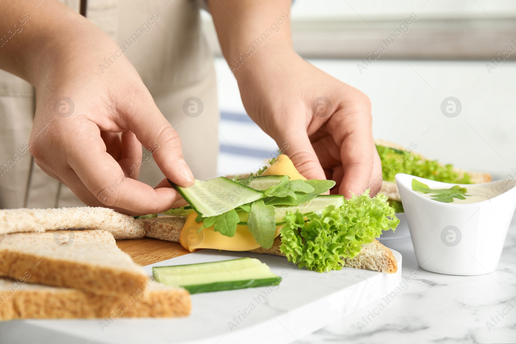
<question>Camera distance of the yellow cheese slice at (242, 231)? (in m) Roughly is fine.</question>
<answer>About 0.34 m from the camera.</answer>
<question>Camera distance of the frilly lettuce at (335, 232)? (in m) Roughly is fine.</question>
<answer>About 0.32 m from the camera.</answer>
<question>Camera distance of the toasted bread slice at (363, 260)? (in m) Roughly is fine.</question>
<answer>About 0.32 m from the camera.</answer>
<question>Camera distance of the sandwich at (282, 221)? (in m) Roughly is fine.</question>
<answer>About 0.34 m from the camera.</answer>
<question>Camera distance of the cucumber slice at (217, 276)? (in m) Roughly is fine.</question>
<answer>About 0.29 m from the camera.</answer>
